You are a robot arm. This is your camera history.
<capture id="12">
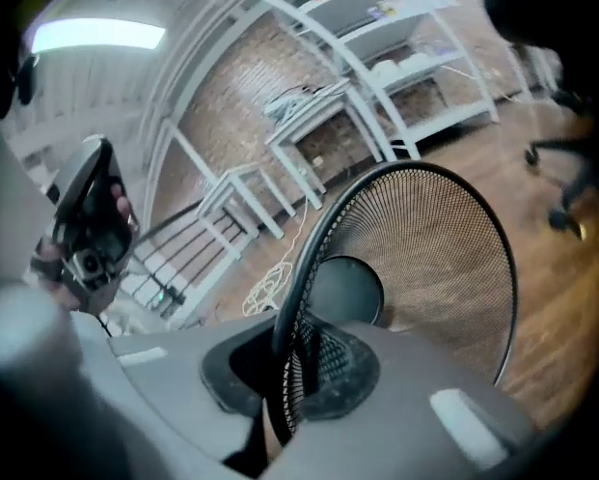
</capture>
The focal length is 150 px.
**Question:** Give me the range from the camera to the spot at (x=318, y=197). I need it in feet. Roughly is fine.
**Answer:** 5

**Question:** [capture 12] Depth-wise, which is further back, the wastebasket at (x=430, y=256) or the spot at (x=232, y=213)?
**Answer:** spot at (x=232, y=213)

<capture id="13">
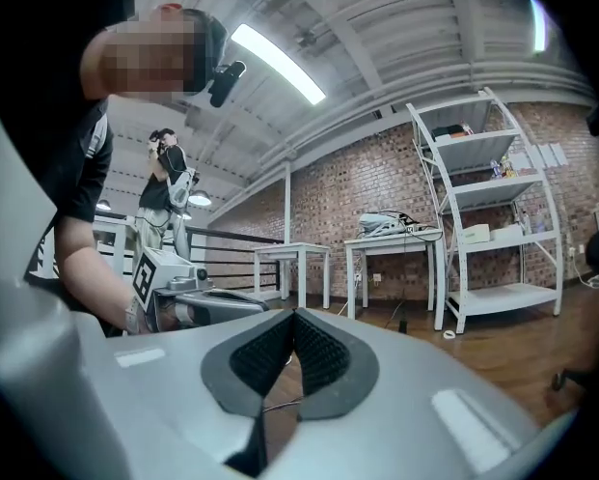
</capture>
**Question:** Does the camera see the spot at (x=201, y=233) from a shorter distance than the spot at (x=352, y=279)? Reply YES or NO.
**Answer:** NO

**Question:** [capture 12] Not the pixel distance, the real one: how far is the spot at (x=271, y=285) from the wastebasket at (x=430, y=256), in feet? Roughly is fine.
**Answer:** 2

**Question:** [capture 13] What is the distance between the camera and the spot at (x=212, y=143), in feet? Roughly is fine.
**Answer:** 7

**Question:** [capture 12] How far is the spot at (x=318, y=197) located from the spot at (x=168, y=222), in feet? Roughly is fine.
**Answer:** 6

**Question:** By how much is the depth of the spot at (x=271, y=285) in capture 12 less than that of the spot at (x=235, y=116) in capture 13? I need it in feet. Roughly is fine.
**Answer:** 3

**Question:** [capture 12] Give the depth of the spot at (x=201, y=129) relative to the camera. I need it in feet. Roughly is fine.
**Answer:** 5

